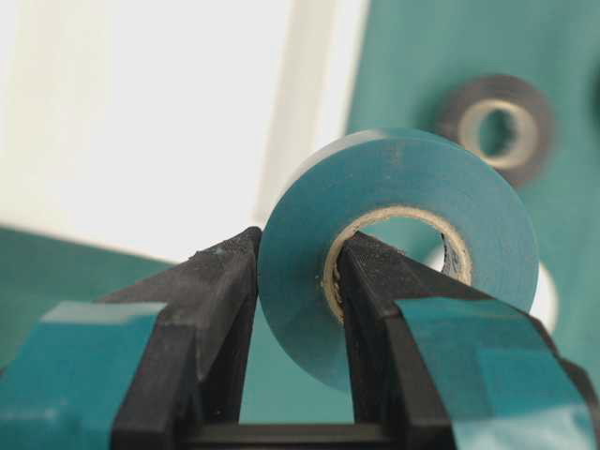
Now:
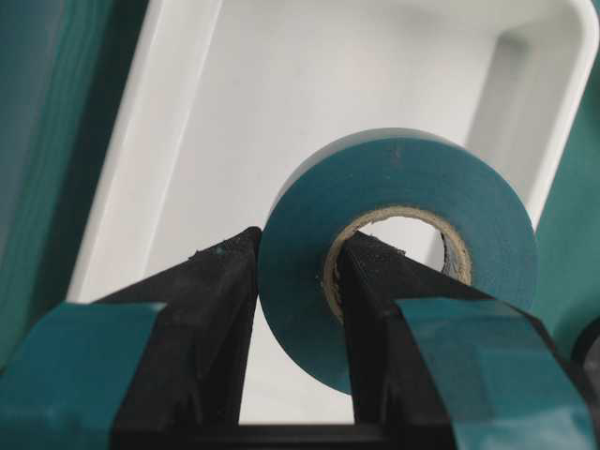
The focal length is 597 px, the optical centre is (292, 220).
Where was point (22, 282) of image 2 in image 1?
out of view
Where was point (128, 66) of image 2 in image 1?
out of view
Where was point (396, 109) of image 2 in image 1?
out of view
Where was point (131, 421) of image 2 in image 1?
on the gripper
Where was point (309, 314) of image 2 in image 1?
moved
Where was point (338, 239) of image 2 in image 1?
moved
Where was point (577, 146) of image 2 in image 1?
out of view
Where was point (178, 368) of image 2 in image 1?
on the gripper
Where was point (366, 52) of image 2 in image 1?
out of view
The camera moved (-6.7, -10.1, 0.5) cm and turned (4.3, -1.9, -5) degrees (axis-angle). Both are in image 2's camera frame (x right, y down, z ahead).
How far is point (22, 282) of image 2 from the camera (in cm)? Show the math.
In image 1: out of view, so can't triangulate
Depth: about 36.2 cm
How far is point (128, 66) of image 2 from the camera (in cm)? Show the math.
In image 1: out of view, so can't triangulate
Depth: about 34.9 cm
